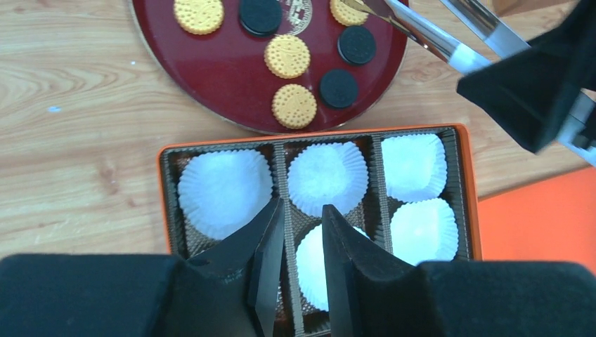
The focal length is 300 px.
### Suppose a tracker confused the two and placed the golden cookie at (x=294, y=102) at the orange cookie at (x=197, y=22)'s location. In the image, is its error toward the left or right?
left

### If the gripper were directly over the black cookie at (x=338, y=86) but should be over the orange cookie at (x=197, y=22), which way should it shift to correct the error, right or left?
left

